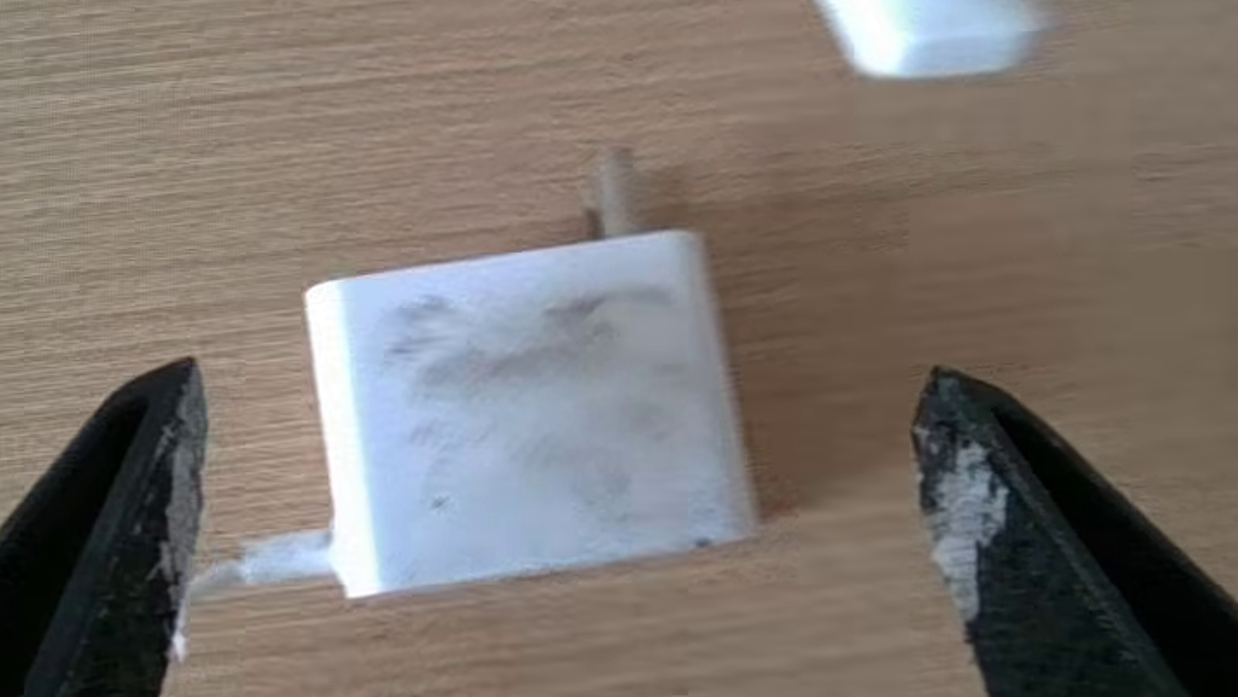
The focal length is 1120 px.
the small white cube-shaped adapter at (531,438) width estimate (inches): 2
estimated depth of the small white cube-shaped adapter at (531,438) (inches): 6
